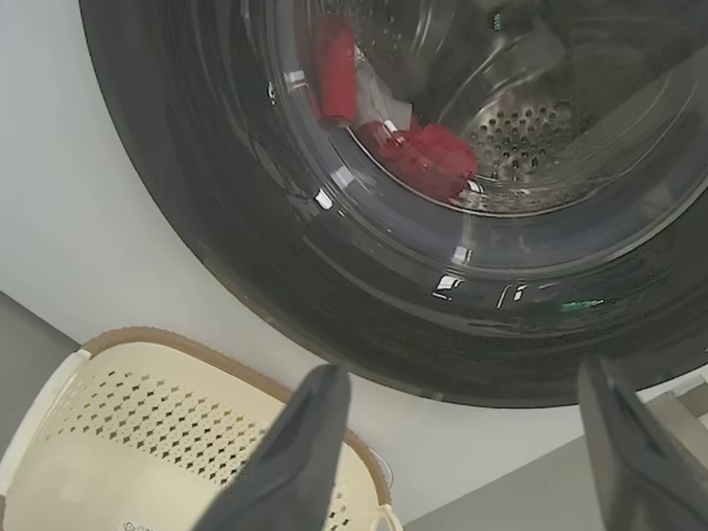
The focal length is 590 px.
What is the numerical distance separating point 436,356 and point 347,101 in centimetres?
20.2

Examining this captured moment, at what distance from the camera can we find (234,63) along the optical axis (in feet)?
1.335

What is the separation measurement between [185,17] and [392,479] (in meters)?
0.431

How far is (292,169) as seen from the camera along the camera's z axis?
0.447m

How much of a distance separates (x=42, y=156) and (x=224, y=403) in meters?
0.229

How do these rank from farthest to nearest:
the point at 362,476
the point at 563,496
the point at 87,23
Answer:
the point at 563,496
the point at 362,476
the point at 87,23

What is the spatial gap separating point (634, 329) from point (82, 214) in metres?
0.412

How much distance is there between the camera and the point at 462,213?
478mm

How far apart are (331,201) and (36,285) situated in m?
0.246

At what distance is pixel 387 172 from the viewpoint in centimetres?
47.2

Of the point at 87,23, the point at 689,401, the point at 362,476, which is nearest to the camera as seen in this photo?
the point at 87,23

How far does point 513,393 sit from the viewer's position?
1.450ft

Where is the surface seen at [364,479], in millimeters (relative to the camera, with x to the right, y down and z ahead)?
(9, 204, 546)

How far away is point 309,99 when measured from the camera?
17.11 inches

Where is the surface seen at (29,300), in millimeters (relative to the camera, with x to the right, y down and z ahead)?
(-260, 31, 523)

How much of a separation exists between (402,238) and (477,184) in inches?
2.99

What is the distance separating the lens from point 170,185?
0.420 metres

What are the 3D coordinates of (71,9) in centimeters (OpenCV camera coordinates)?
(-16.2, -14.8, 38.6)

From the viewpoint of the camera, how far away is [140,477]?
0.535m

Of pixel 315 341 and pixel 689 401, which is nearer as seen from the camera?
pixel 315 341

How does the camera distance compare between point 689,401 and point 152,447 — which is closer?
point 152,447

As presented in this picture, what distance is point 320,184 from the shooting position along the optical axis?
0.458m

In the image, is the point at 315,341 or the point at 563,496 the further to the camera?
the point at 563,496
